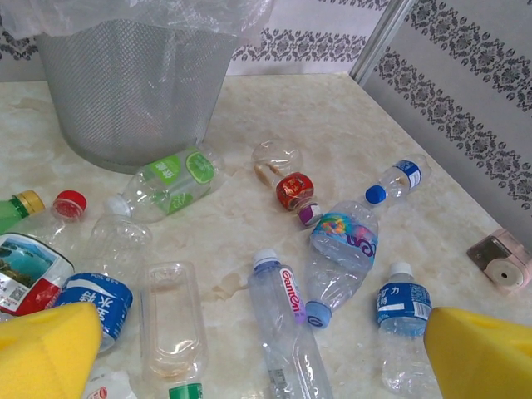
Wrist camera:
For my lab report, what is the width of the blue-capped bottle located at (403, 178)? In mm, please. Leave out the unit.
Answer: 54
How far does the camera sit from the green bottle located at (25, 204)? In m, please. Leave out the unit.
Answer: 0.337
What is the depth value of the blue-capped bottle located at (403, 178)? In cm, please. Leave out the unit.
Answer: 56.7
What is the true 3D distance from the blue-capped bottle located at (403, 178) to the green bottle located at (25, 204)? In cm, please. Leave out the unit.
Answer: 54.7
